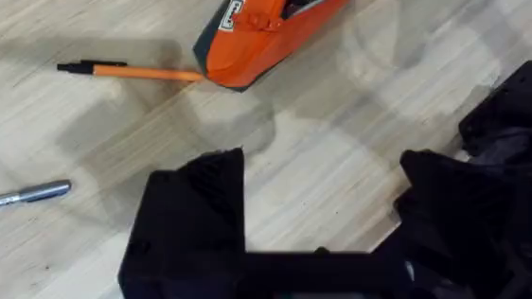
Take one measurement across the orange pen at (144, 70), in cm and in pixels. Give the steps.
Real size ≈ 14.2 cm
Edges: (57, 66), (199, 74)
Size in pixels = √((199 - 57)² + (74 - 66)²) = 142 px
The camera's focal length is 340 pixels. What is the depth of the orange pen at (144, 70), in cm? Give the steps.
Depth = focal length · real size / size in pixels = 340 · 14.2 / 142 = 34.0 cm
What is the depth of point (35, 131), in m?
0.342
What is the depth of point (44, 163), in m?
0.347
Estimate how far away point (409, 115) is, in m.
0.518
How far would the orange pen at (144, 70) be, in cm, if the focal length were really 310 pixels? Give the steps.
Depth = focal length · real size / size in pixels = 310 · 14.2 / 142 = 31.0 cm
